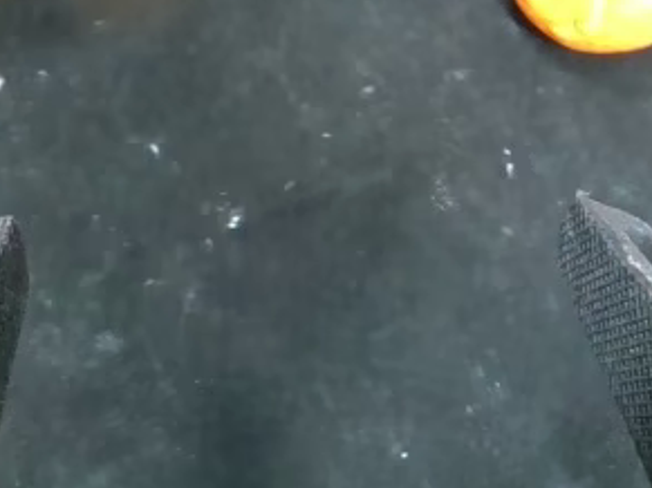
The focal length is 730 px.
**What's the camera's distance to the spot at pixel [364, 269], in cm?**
Its depth is about 24 cm.

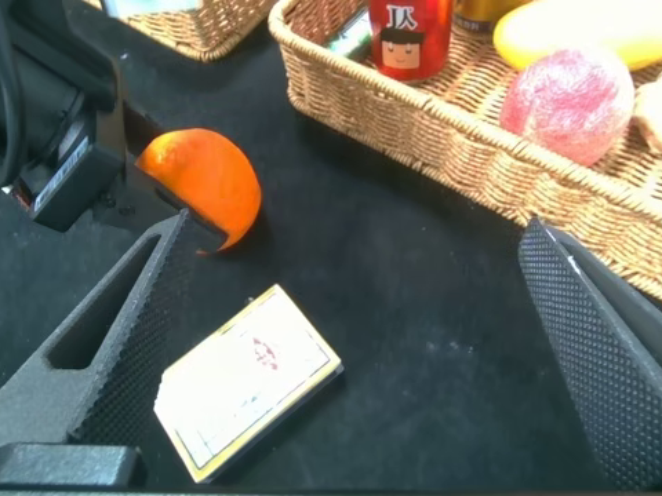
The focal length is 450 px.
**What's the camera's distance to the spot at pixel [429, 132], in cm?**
Its depth is about 28 cm.

